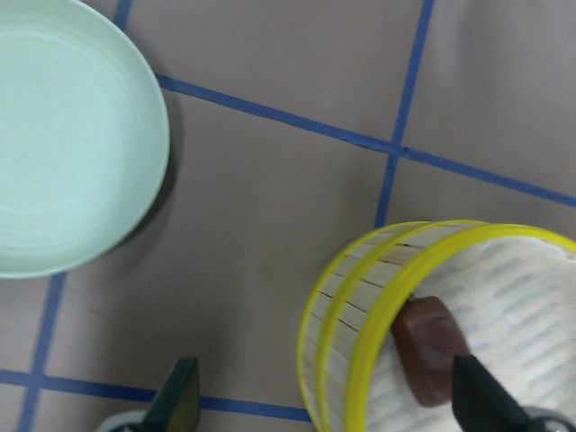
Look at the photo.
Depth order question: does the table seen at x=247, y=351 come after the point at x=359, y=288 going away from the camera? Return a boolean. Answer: true
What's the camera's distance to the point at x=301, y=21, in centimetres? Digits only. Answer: 35.0
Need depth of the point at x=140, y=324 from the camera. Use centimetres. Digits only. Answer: 31.5
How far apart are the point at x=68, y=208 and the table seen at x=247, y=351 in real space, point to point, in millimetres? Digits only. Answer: 173
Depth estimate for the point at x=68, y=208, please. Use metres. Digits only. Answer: 0.297
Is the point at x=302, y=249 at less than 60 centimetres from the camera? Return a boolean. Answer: true
